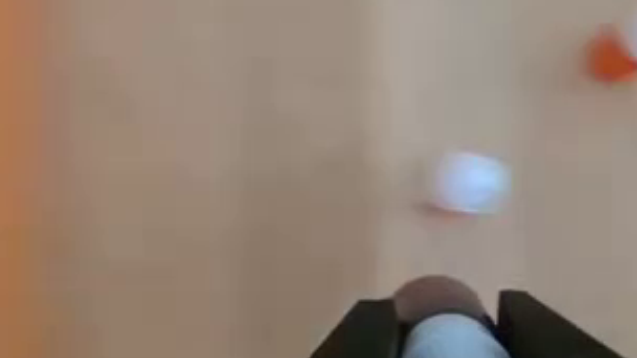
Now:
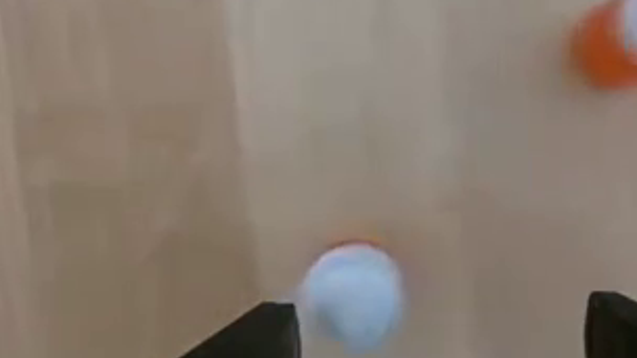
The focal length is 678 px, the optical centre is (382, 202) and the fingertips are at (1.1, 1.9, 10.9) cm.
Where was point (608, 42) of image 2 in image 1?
[616, 47]
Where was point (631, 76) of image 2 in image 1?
[626, 73]
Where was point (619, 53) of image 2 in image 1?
[623, 53]
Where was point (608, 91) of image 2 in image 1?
[610, 83]
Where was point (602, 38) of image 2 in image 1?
[611, 45]
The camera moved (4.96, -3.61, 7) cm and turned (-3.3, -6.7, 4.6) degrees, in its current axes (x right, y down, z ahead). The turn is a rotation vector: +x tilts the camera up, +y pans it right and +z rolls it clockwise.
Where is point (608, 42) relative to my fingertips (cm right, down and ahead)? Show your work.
Same point in image 1: (616, 47)
Lens distortion: small
With the camera's turn undone = (616, 47) rotated by (3.3, 6.7, -4.6) degrees = (698, -26)
Parallax in x = 698 − 608 = 90 px
Pixels from centre = 698 − 382 = 316 px
Depth = (focal length × move right − pixels from centre × move ahead) ÷ parallax = (678 × 4.96 − 316 × 7) ÷ 90 = (3362.88 − 2212) ÷ 90 = 1150.88 ÷ 90 = 12.8 cm
Right of the camera = (x − centre x) × depth ÷ focal length = (608 − 382) × 12.8 ÷ 678 = 4.3 cm
Down from the camera = (y − centre y) × depth ÷ focal length = (42 − 202) × 12.8 ÷ 678 = -3.0 cm
Offset = (right, down, depth) − fingertips = (4.3, -3.0, 12.8) − (1.1, 1.9, 10.9) = (3.2, -4.9, 1.9) cm
Between the fingers? no
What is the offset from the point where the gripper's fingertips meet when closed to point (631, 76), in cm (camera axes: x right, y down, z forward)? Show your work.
Same point in image 1: (626, 73)
Lens distortion: small
With the camera's turn undone = (626, 73) rotated by (3.3, 6.7, -4.6) degrees = (710, 1)
Parallax in x = 710 − 631 = 79 px
Pixels from centre = 710 − 382 = 328 px
Depth = (focal length × move right − pixels from centre × move ahead) ÷ parallax = (678 × 4.96 − 328 × 7) ÷ 79 = (3362.88 − 2296) ÷ 79 = 1066.88 ÷ 79 = 13.5 cm
Right of the camera = (x − centre x) × depth ÷ focal length = (631 − 382) × 13.5 ÷ 678 = 5.0 cm
Down from the camera = (y − centre y) × depth ÷ focal length = (76 − 202) × 13.5 ÷ 678 = -2.5 cm
Offset = (right, down, depth) − fingertips = (5.0, -2.5, 13.5) − (1.1, 1.9, 10.9) = (3.9, -4.4, 2.6) cm
Between the fingers? no
